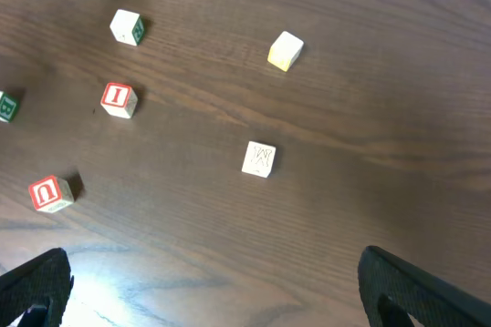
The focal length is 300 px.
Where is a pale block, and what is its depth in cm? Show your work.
Pixel: (258, 163)
Edge pixels: (255, 174), (262, 144)
Size in the image = √((262 − 255)² + (174 − 144)²) = 31 px
True size ≈ 3.4 cm
Depth = focal length × true size / size in the image = 300 × 3.4 / 31 = 32.9 cm
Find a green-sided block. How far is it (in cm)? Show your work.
Pixel: (6, 108)
Edge pixels: (1, 117), (12, 98)
Size in the image = √((12 − 1)² + (117 − 98)²) = 22 px
True size ≈ 2.7 cm
Depth = focal length × true size / size in the image = 300 × 2.7 / 22 = 36.8 cm
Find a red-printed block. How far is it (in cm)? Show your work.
Pixel: (51, 194)
Edge pixels: (45, 177), (56, 210)
Size in the image = √((56 − 45)² + (210 − 177)²) = 35 px
True size ≈ 4.0 cm
Depth = focal length × true size / size in the image = 300 × 4.0 / 35 = 34.3 cm
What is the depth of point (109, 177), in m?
0.35
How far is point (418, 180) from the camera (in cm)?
34.1
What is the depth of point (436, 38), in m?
0.39
